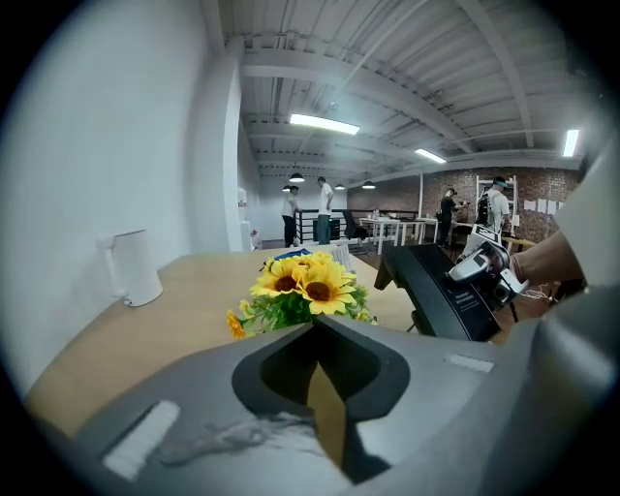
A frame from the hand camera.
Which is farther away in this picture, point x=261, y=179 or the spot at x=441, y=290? point x=261, y=179
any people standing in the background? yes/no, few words Yes, several people.
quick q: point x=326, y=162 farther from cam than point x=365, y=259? Yes.
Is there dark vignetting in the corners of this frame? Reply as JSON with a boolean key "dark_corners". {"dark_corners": true}
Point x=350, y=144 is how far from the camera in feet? 10.4
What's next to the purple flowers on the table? The large flowers on the table are yellow with dark centres, not purple.
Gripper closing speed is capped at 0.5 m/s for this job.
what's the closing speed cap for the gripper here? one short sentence The gripper closing speed is capped at 0.5 m/s.
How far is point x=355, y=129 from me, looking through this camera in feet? 6.7
